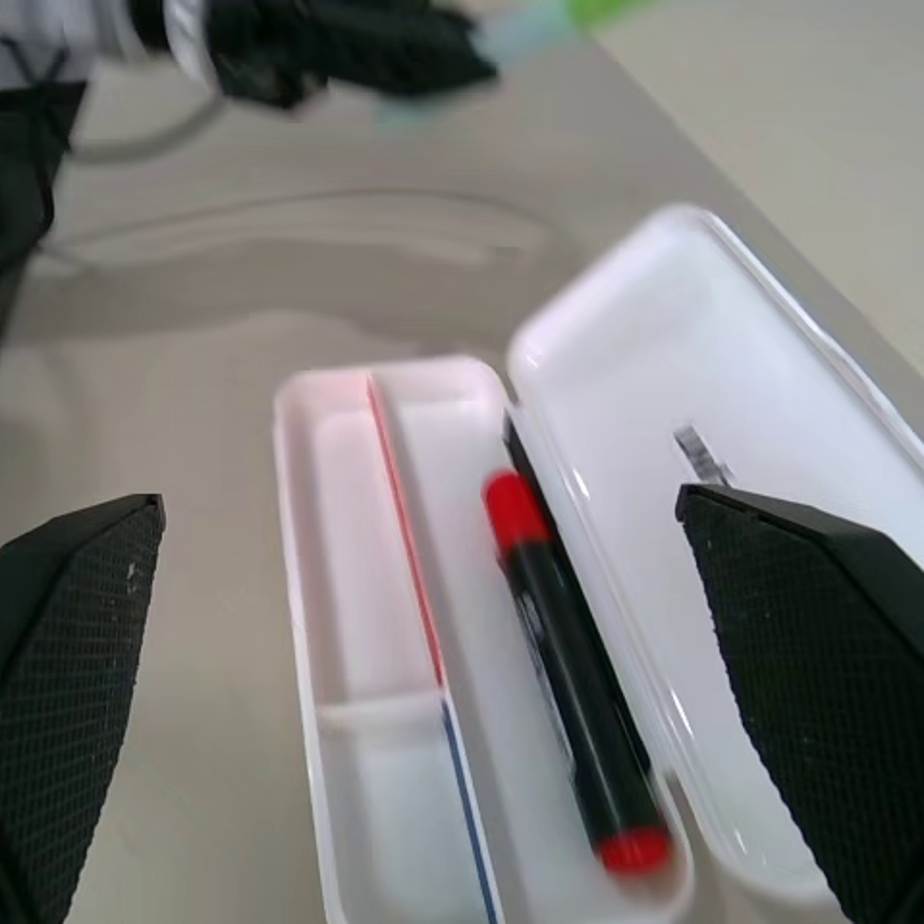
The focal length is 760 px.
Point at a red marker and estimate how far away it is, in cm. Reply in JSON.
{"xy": [627, 830], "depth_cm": 18.1}
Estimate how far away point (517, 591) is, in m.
0.23
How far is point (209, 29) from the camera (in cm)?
26.6
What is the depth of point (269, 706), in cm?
22.6
